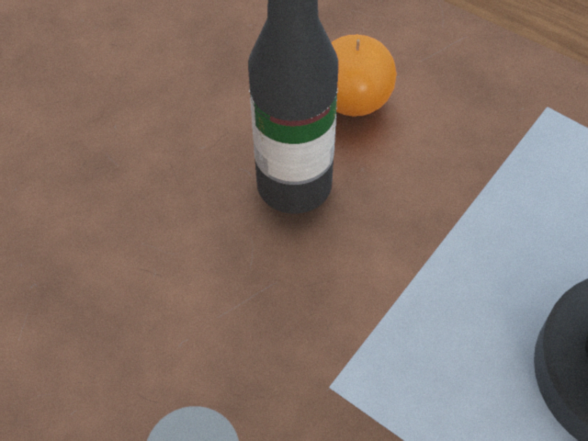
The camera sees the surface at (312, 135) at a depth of 0.599 metres.
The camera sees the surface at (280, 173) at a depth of 0.634 metres.
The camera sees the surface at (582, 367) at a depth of 0.572 metres.
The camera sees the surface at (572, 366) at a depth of 0.572 metres.
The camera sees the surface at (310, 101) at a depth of 0.567 metres.
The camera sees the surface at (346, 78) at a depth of 0.682 metres.
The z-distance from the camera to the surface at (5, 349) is 0.619 metres.
